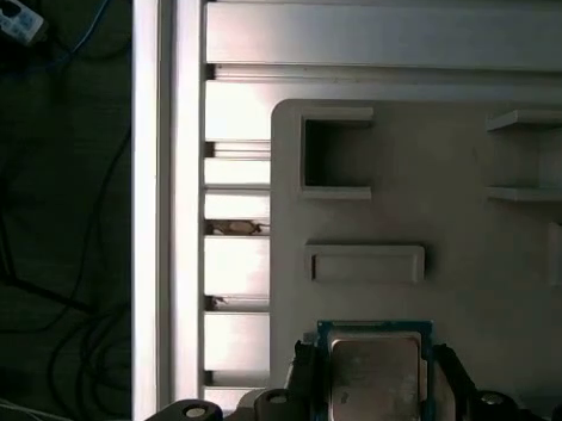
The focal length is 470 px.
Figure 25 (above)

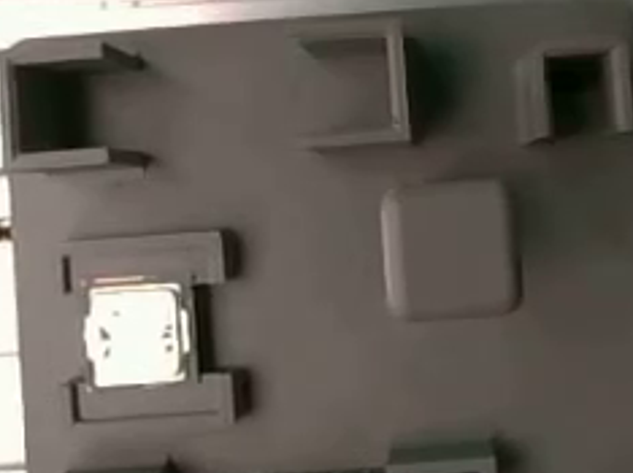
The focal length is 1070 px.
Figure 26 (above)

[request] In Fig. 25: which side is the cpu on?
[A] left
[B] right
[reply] B
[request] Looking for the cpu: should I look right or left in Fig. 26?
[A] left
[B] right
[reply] A
